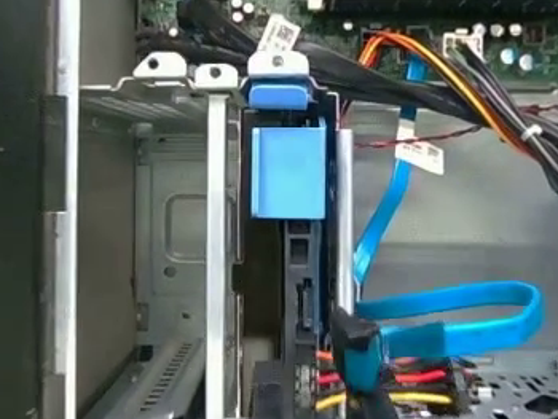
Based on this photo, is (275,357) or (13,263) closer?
(13,263)

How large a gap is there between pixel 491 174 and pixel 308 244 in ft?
0.60

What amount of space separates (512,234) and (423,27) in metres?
0.12

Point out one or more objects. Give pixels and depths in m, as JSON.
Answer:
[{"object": "cage", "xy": [171, 238], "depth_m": 0.341}]

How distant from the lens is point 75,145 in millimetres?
175

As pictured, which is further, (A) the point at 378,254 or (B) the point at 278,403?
(A) the point at 378,254

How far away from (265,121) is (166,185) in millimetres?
165

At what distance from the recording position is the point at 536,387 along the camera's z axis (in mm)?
315

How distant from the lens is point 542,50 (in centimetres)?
31.3

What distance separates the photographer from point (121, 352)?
305 mm

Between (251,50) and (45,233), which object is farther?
(251,50)

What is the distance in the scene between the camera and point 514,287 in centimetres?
19.8

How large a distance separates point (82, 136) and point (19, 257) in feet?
0.29

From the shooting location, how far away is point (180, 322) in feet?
1.13

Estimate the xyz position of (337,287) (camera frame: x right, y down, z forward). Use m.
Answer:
(0.018, 0.023, 0.194)

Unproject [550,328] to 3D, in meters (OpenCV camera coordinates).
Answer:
(0.144, 0.063, 0.342)

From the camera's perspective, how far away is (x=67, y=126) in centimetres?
17.3

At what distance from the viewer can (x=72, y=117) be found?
6.84 inches
